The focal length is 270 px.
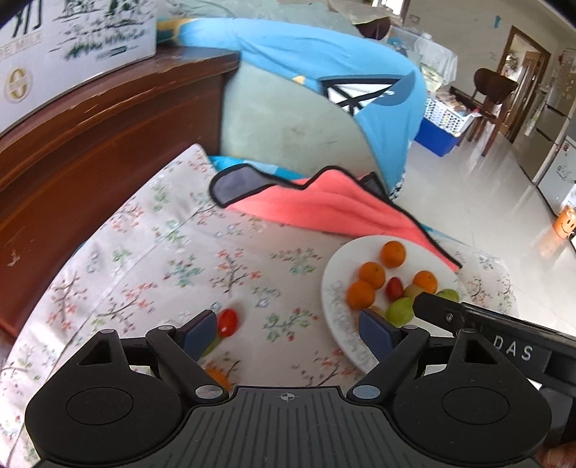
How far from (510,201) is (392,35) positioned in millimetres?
1615

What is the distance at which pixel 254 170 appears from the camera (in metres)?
0.357

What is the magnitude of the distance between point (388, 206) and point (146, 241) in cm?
31.9

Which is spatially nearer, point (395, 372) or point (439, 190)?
point (395, 372)

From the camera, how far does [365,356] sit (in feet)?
0.753

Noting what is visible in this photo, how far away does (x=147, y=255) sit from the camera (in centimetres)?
28.0

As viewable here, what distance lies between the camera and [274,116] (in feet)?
1.309

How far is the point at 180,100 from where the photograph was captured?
0.299 metres

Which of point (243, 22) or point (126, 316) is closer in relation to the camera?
point (126, 316)

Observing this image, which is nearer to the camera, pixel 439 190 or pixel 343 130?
pixel 343 130

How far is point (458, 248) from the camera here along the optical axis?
38.6cm

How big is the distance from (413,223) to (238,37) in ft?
1.292

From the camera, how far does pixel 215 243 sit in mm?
308

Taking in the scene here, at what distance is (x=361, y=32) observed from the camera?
137.3cm

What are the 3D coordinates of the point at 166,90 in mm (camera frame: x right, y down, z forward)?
(-142, -183, 248)

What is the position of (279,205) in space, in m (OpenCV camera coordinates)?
(-0.011, -0.054, 0.336)

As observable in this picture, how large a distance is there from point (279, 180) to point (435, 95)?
62.20 inches
